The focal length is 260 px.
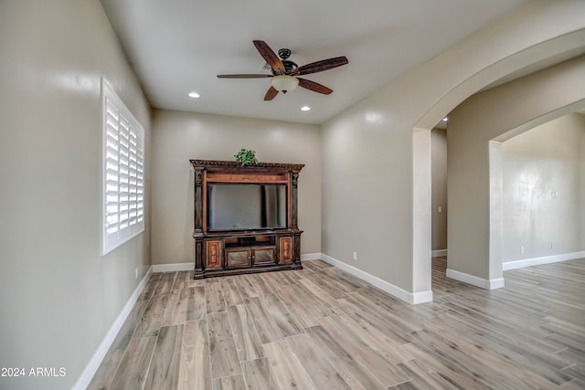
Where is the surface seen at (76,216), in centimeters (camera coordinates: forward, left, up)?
(170, 143, -14)

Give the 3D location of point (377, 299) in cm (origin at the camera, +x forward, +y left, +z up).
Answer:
(341, -113, -138)

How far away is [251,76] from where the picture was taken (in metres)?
2.71

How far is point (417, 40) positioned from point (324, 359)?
10.3 ft

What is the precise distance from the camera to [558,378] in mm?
1919

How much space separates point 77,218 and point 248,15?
2.08 metres

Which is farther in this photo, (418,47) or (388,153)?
(388,153)

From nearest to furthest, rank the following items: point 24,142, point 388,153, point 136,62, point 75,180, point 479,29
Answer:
point 24,142
point 75,180
point 479,29
point 136,62
point 388,153

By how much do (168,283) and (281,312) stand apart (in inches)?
81.3

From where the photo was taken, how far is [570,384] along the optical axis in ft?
6.12

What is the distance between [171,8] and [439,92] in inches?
109

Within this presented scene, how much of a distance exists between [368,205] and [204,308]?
2755 mm

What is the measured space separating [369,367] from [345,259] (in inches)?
105

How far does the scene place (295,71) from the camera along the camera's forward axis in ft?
8.70

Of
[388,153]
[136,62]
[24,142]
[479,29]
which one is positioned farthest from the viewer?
[388,153]

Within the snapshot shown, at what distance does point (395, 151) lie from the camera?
354 cm

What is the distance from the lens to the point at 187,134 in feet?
15.8

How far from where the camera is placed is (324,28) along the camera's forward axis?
2.40m

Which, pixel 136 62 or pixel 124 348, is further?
pixel 136 62

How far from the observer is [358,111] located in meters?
4.35

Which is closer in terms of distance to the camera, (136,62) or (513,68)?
(513,68)

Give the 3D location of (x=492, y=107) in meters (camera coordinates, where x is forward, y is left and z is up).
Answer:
(3.84, -2.98, 1.31)

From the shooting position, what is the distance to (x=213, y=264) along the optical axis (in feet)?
14.5
